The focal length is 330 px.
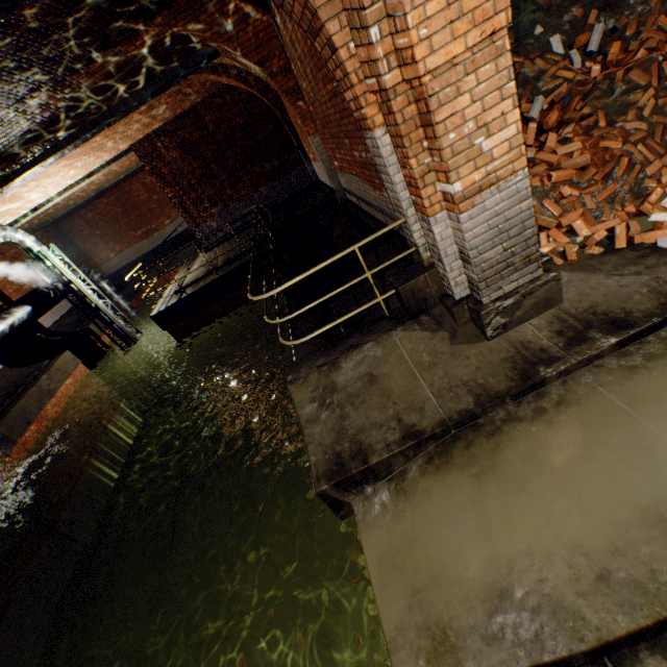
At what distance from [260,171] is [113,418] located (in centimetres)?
1151

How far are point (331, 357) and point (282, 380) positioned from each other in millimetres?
9275

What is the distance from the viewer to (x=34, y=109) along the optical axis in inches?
215

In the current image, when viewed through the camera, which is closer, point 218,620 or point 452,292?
point 452,292

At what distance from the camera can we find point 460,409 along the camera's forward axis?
10.5 ft

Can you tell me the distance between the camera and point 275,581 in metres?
7.99

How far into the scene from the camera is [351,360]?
403 centimetres

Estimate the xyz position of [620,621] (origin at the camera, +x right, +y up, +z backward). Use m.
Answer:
(1.60, -1.61, -1.86)

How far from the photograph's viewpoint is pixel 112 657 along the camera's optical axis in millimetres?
8219

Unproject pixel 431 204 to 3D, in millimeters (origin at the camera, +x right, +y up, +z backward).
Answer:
(930, 1215, -3148)

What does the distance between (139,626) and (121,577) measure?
5.68 ft

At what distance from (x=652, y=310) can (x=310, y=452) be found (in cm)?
356

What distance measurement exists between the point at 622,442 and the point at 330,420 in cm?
254

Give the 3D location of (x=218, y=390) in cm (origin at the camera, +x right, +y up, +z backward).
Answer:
(-528, -260, -1528)

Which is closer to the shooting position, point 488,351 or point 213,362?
point 488,351

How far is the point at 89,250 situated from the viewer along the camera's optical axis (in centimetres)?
2109

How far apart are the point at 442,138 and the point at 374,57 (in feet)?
2.57

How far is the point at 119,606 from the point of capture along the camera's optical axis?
9.16m

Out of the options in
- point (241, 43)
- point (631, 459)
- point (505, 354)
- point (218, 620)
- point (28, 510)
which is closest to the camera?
point (631, 459)

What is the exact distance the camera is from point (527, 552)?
227cm

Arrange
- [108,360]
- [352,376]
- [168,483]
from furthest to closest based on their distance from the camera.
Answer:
[108,360], [168,483], [352,376]

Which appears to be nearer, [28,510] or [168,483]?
[28,510]

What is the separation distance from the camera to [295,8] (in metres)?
2.84
